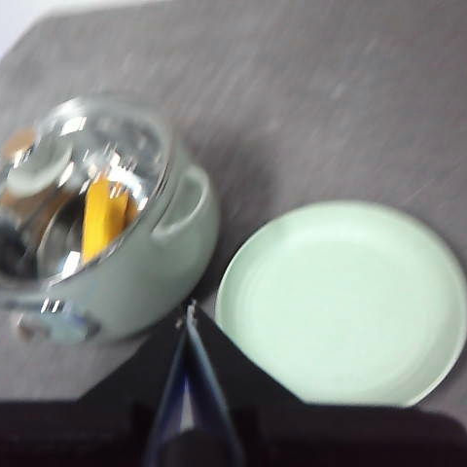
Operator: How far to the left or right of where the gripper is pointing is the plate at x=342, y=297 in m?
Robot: 0.138 to the right
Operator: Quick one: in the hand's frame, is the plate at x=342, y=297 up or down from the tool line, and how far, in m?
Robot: 0.121 down
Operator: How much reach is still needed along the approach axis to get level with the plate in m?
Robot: 0.225
